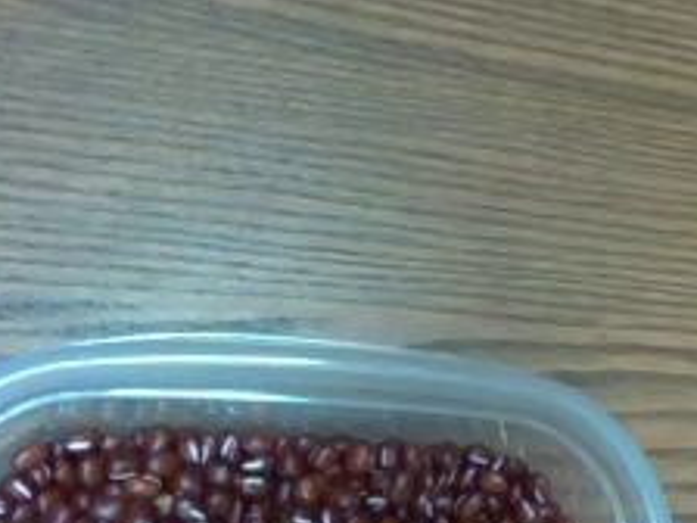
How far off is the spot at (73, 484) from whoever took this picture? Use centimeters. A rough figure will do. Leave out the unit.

22

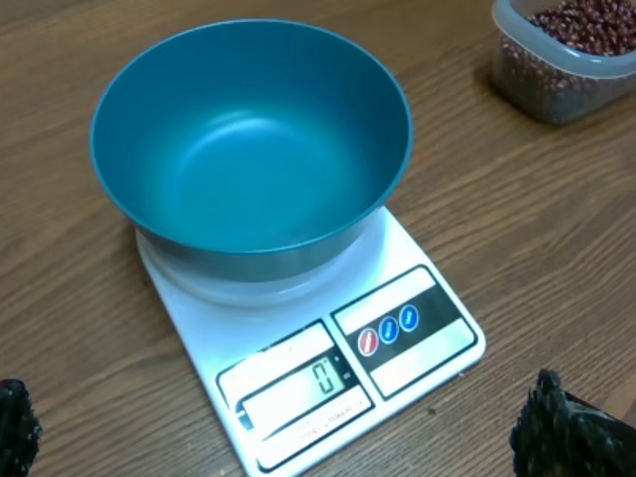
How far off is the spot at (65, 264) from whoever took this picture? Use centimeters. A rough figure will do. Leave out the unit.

33

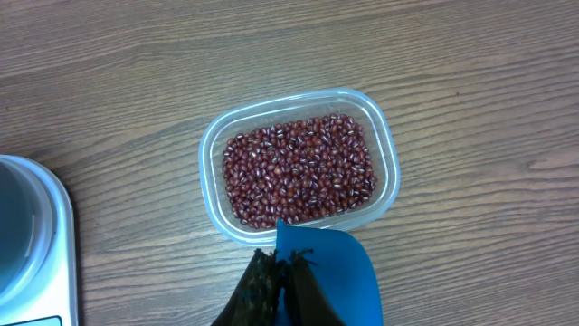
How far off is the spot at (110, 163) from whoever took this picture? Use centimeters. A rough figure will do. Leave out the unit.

31

